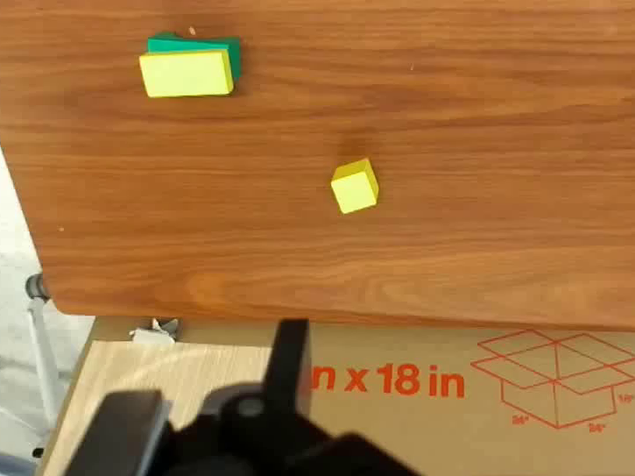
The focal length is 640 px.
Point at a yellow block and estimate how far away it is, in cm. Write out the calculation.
Location: (186, 75)
Edge pixels: (142, 76), (230, 71)
Apparent size = sqrt((230 - 142)^2 + (76 - 71)^2) = 88 px
Actual size: about 6.3 cm
Depth = focal length * actual size / apparent size = 640 * 6.3 / 88 = 45.8 cm
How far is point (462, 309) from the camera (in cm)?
58.2
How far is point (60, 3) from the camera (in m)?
0.480
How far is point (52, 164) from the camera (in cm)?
55.1
